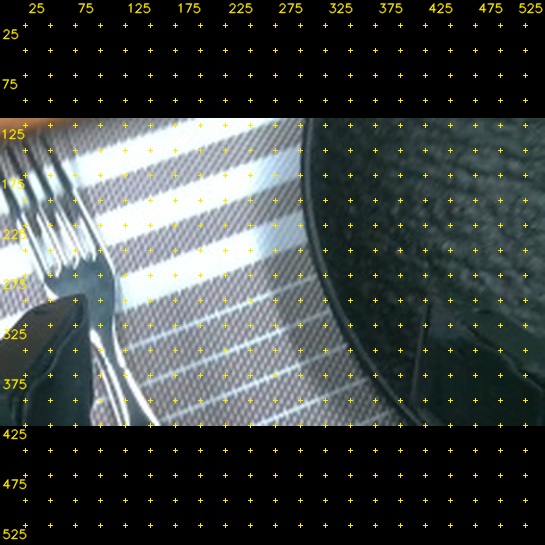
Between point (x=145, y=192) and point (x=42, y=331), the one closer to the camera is point (x=42, y=331).
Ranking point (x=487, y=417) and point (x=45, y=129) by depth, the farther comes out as point (x=45, y=129).
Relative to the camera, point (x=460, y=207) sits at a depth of 0.19 m.
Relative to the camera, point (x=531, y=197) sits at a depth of 0.20 m.
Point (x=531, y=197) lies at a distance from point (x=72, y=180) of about 0.16 m.
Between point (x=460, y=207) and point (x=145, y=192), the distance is 0.11 m.
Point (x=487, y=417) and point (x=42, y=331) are 0.07 m apart.
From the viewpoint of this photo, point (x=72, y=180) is 0.18 m away.
